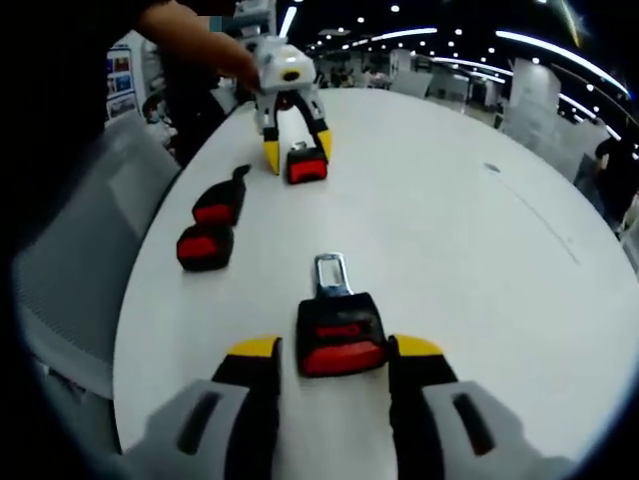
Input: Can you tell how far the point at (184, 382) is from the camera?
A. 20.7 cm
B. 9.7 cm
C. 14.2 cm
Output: B
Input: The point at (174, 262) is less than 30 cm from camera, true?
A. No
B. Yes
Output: B
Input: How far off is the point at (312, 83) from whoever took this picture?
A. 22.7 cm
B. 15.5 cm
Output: A
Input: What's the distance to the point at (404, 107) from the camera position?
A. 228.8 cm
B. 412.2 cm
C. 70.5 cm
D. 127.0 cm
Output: C
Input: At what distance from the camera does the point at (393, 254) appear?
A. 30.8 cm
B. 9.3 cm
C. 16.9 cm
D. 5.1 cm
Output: C
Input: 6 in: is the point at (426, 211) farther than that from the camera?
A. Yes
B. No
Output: A
